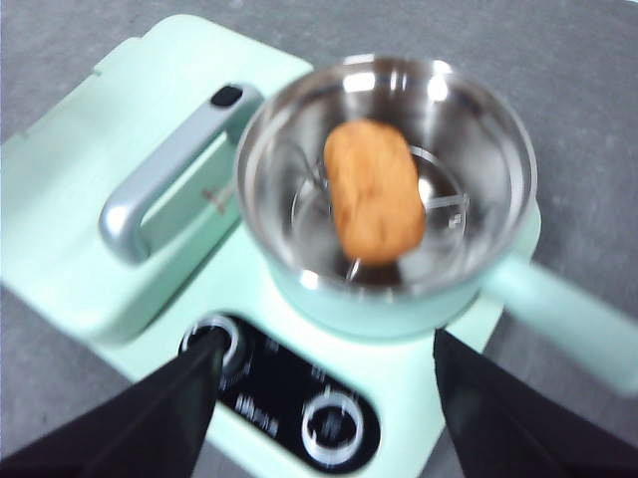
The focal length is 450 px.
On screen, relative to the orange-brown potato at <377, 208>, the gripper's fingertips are lower.
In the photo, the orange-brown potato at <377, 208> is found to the right of the gripper.
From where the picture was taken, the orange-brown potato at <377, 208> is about 23.1 cm away.
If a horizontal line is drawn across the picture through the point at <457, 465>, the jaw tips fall above it.
